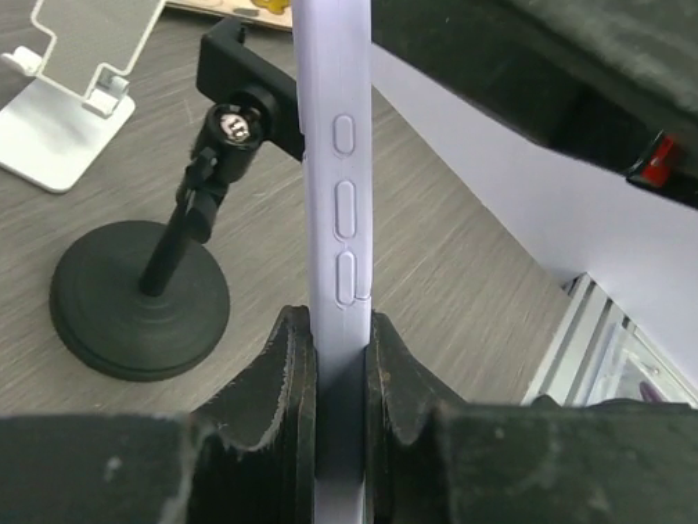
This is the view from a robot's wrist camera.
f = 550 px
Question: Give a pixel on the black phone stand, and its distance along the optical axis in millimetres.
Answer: (137, 304), 338 mm

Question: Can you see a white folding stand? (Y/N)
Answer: Y

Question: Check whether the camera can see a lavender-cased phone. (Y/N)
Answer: Y

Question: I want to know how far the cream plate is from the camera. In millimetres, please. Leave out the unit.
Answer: Cream plate not found

